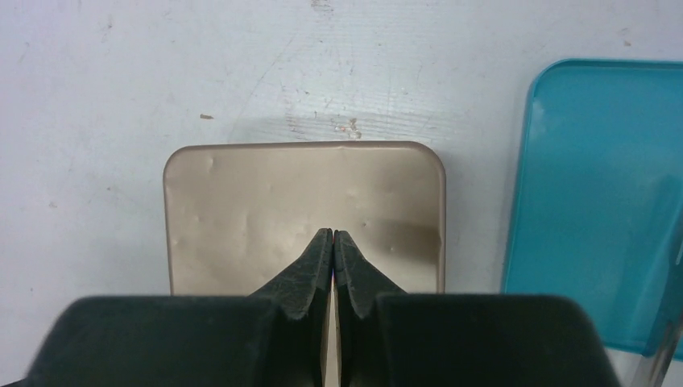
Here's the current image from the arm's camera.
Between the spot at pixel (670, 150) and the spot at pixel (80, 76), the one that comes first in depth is the spot at pixel (670, 150).
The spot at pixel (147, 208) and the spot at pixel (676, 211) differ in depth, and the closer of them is the spot at pixel (676, 211).
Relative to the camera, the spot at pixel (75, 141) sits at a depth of 0.328 m.
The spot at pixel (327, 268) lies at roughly 0.099 m from the camera.
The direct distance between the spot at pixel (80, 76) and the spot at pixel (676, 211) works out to 0.482 m.
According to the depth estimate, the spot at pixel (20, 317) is 0.368 m from the camera.
